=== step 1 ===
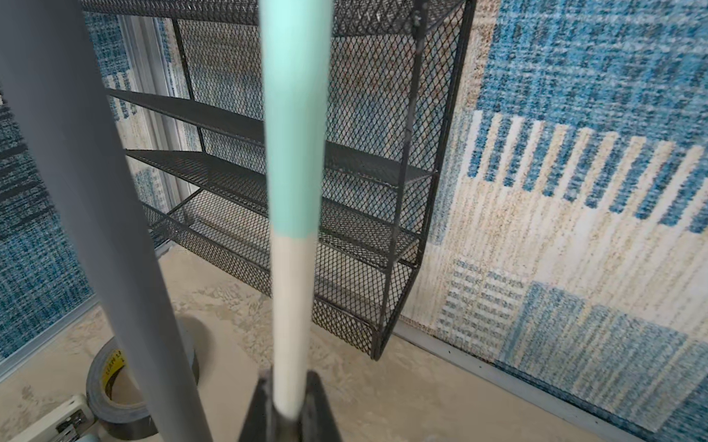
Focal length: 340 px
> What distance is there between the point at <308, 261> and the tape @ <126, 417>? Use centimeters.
about 34.9 centimetres
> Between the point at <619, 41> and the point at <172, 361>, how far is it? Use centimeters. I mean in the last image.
about 32.0 centimetres
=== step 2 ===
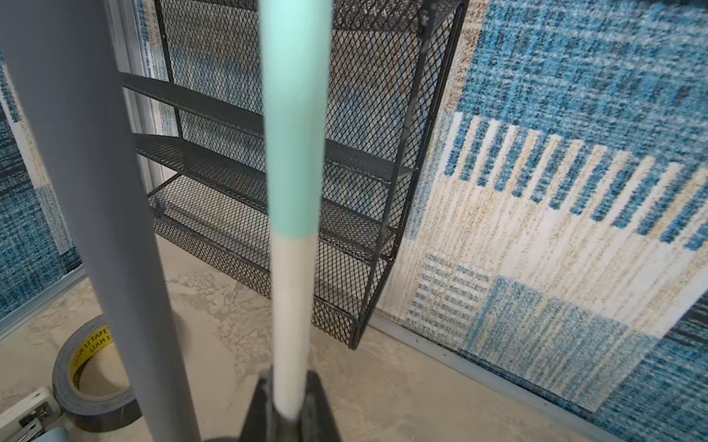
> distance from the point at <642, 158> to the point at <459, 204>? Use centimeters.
about 13.4 centimetres
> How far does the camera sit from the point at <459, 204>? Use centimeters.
about 37.2 centimetres
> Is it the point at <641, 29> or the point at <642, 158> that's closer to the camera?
the point at <641, 29>
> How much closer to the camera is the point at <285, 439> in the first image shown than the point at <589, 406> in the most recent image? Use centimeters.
35.7 centimetres
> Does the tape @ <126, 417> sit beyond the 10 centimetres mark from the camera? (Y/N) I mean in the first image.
Y
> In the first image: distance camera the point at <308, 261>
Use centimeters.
about 5.6 centimetres
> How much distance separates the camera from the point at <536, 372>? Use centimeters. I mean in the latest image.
about 43.5 centimetres
